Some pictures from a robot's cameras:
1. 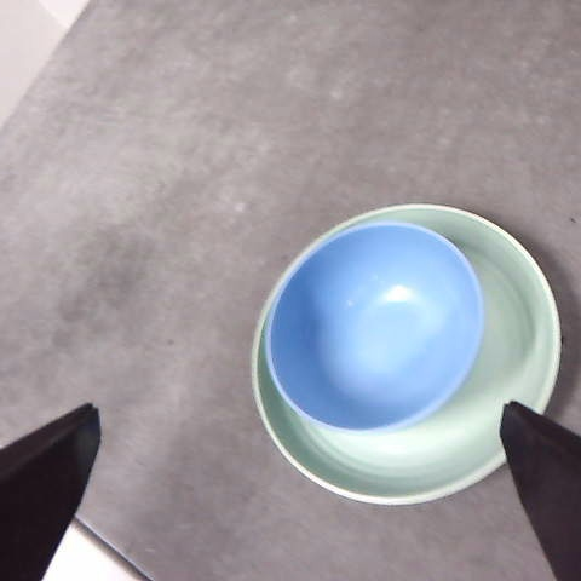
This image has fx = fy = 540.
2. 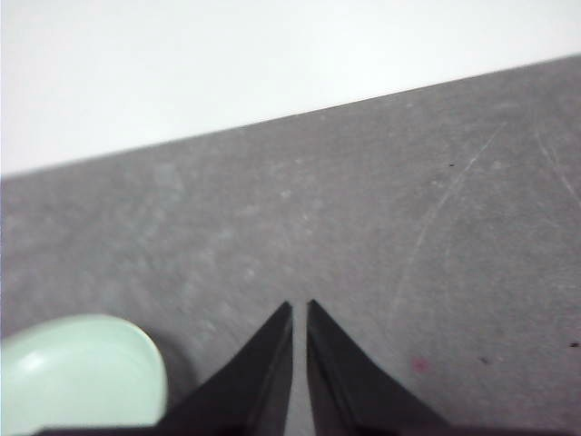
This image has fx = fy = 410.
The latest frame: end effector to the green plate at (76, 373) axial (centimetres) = 14.0
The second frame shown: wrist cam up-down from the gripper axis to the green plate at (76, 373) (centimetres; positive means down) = 14.8
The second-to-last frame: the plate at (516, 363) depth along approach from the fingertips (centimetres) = 19.1
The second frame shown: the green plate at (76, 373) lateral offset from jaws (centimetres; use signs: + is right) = -16.6
